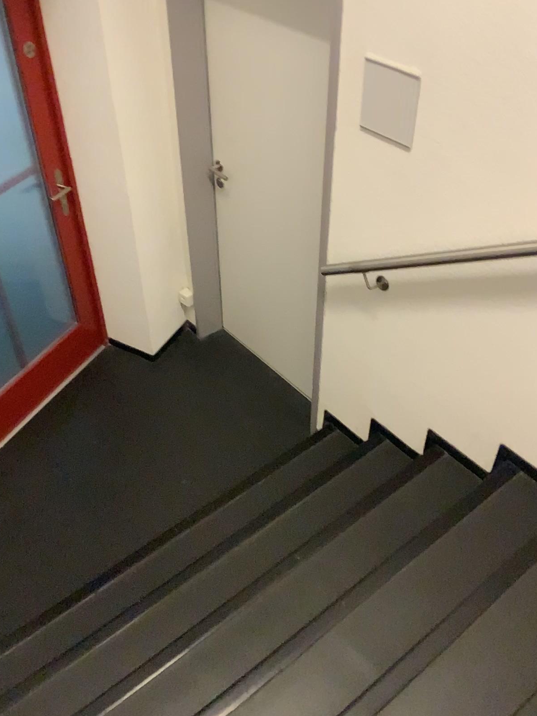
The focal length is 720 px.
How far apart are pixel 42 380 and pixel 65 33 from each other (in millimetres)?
1635

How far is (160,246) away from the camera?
350 centimetres

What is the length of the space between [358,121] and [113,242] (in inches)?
59.8

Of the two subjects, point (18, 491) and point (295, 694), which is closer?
point (295, 694)

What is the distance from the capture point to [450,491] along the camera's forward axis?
251cm

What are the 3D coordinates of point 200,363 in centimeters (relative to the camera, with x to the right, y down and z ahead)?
(-36, 3, 378)

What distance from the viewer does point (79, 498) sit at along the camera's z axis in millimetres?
3135

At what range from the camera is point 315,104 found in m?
2.58

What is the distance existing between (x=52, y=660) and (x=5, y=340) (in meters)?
1.46

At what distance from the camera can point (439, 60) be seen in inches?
75.1

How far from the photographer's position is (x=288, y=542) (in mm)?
2500

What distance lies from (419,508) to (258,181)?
1.53 metres

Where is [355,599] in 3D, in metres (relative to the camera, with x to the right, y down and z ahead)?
(0.25, 0.68, 2.05)

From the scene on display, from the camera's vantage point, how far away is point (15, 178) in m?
3.01

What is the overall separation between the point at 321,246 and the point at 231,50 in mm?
884

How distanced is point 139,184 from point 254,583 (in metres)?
1.77

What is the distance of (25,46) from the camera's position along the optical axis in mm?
2746

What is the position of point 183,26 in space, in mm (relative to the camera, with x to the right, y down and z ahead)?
(-339, -1328, 2810)

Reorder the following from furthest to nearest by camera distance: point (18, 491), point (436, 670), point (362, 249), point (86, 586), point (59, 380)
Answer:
1. point (59, 380)
2. point (18, 491)
3. point (86, 586)
4. point (362, 249)
5. point (436, 670)

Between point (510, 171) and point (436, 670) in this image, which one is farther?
point (510, 171)

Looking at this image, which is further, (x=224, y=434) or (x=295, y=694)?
(x=224, y=434)

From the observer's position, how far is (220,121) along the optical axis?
310 cm

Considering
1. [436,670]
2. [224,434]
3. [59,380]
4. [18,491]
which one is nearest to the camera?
[436,670]
